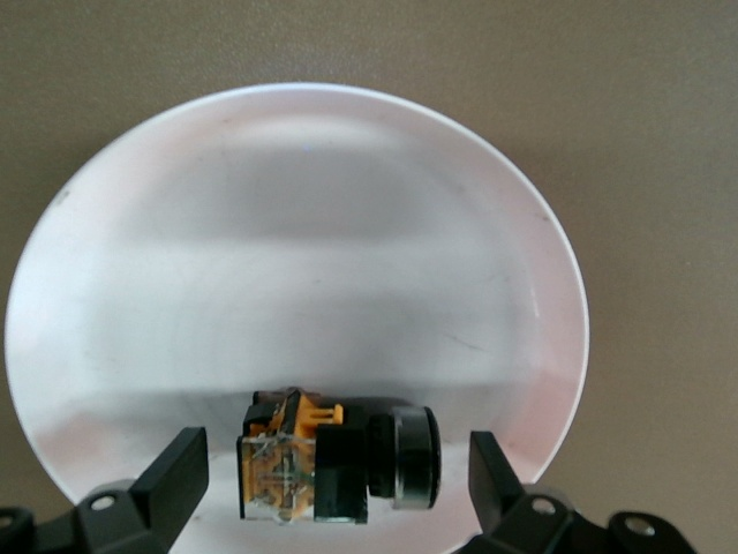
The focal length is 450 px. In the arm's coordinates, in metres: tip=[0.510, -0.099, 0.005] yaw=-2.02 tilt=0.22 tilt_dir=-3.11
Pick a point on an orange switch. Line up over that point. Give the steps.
Orange switch: pixel (333, 469)
Going straight down, the gripper lands at: (342, 441)
Error right in the image ≈ -0.003 m
Error up in the image ≈ 0.004 m
Image right, in the arm's axes = (cos(yaw), sin(yaw)) = (cos(-2.02), sin(-2.02)) = (-0.434, -0.901)
Image up, in the arm's axes = (-sin(yaw), cos(yaw)) = (0.901, -0.434)
Move = error right · image right + error up · image up = -0.003 · (-0.434, -0.901) + 0.004 · (0.901, -0.434) = (0.005, 0.001) m
New position = tip + move = (0.510, -0.099) + (0.005, 0.001) = (0.515, -0.098) m
Distance to move = √(0.005² + 0.001²) = 0.005 m
Lined up to begin with (within 0.02 m)? 0.005 < 0.02, so yes
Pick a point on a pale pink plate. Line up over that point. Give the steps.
Pale pink plate: pixel (301, 231)
Going straight down, the gripper lands at: (342, 441)
Error right in the image ≈ -0.011 m
Error up in the image ≈ 0.077 m
Image right, in the arm's axes = (cos(yaw), sin(yaw)) = (cos(-2.02), sin(-2.02)) = (-0.434, -0.901)
Image up, in the arm's axes = (-sin(yaw), cos(yaw)) = (0.901, -0.434)
Move = error right · image right + error up · image up = -0.011 · (-0.434, -0.901) + 0.077 · (0.901, -0.434) = (0.074, -0.024) m
New position = tip + move = (0.510, -0.099) + (0.074, -0.024) = (0.584, -0.123) m
Distance to move = √(0.074² + (-0.024)²) = 0.078 m
Lined up to begin with (within 0.02 m)? 0.078 ≥ 0.02, so no
